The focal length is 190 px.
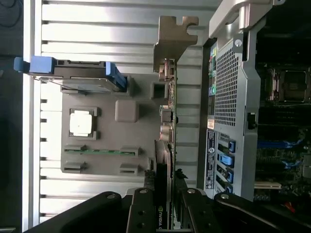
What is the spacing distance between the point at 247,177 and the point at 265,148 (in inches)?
7.34

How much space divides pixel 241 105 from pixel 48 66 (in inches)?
9.40

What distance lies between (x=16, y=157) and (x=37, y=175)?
1.066m

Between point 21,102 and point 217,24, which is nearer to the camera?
point 217,24

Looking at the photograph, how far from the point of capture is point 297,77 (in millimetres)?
369

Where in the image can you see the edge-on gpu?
(168, 121)

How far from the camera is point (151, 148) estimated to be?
1.273ft

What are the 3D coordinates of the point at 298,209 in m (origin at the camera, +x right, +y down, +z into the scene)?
(0.257, 0.164, 0.339)

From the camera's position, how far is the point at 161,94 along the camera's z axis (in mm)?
381

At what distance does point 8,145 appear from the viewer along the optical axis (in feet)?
4.021

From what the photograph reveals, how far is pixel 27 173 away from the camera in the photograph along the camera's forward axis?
39.1 cm

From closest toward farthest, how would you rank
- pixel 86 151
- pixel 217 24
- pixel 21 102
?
pixel 217 24 → pixel 86 151 → pixel 21 102

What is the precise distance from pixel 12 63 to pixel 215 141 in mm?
1400

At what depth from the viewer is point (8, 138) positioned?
122.5 centimetres

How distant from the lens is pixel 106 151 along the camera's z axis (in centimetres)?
37.4

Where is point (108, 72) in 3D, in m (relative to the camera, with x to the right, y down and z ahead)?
(-0.057, -0.056, 0.231)

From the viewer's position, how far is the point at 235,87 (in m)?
0.253
